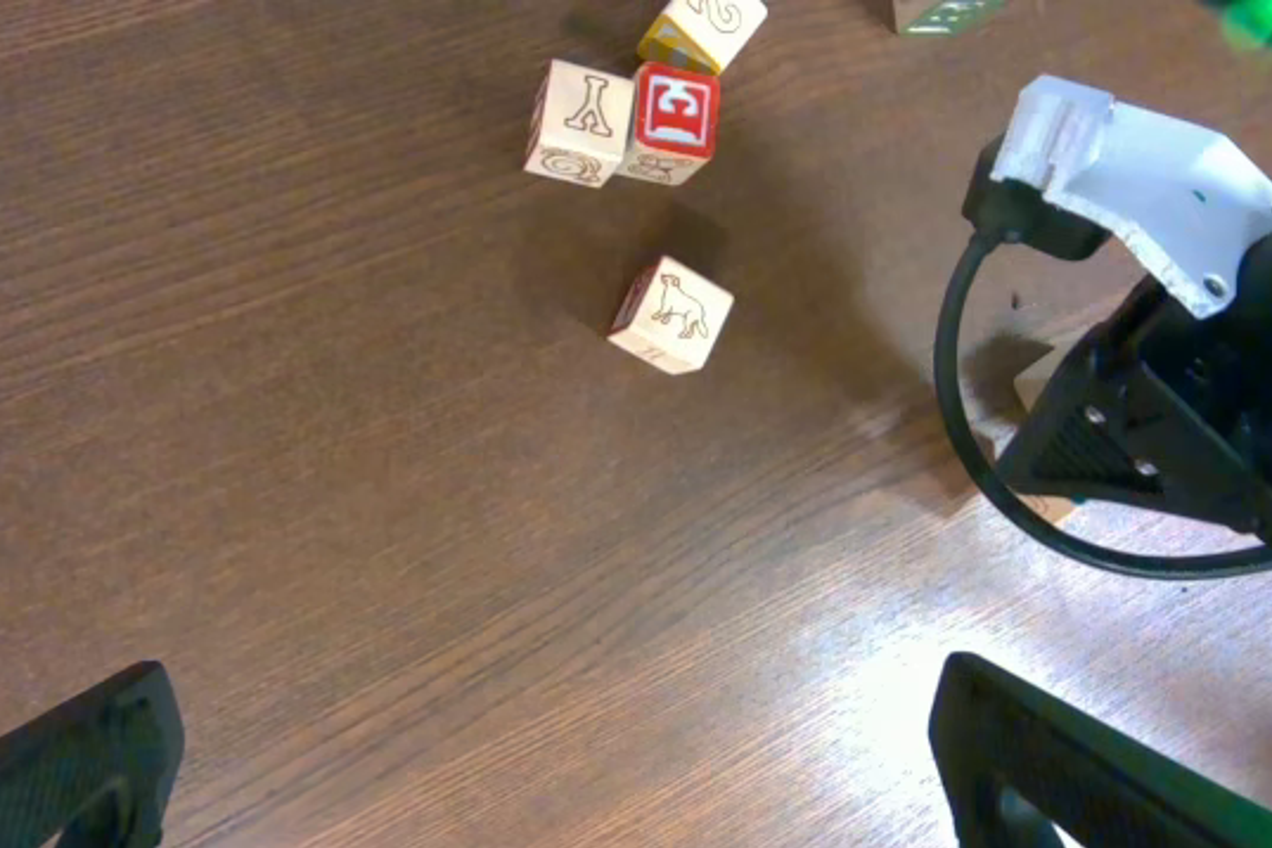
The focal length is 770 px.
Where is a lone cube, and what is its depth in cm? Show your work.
Pixel: (671, 313)
Edges: (647, 361), (697, 272)
Apparent size = √((697 - 647)² + (361 - 272)²) = 102 px
Actual size ≈ 3.6 cm
Depth = focal length · actual size / apparent size = 770 · 3.6 / 102 = 27.2 cm
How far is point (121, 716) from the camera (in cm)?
8.3
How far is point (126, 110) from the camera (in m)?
0.258
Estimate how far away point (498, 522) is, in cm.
28.4
